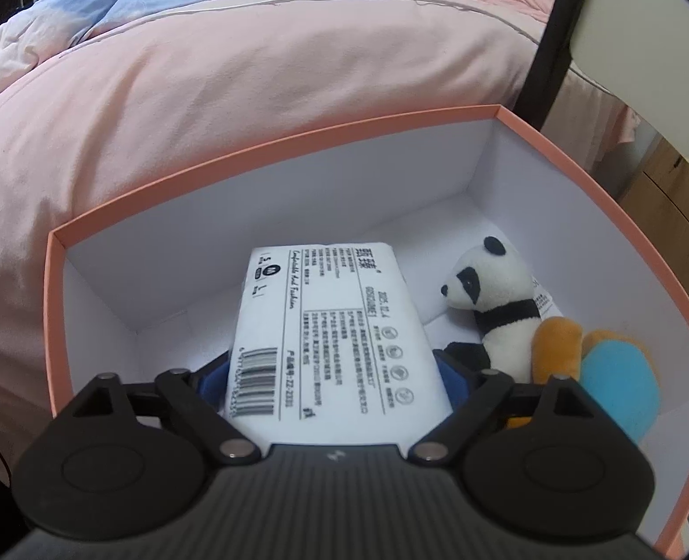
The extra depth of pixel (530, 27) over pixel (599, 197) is 2.8 in.
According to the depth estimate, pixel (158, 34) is 5.7 in from the camera.
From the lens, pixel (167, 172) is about 5.4 in away.
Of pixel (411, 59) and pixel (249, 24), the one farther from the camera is pixel (411, 59).
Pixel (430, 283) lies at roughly 10.0 in from the camera.
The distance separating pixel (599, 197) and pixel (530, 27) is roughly 9.8 in.
